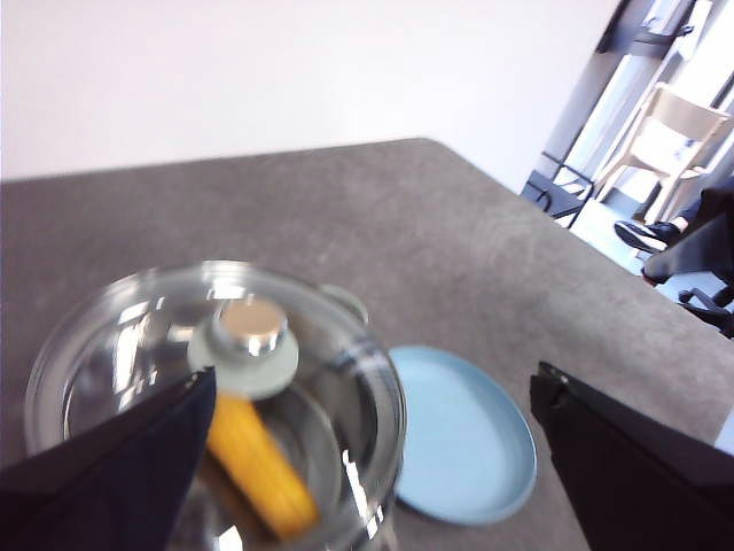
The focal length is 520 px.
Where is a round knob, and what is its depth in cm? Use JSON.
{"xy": [254, 324], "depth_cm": 33.0}
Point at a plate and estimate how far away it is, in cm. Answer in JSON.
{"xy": [470, 464], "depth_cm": 52.0}
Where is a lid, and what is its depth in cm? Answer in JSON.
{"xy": [287, 349], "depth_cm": 34.9}
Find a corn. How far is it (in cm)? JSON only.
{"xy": [243, 447], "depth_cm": 37.9}
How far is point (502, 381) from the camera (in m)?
0.64
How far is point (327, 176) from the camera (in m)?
0.92
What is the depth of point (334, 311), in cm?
44.5
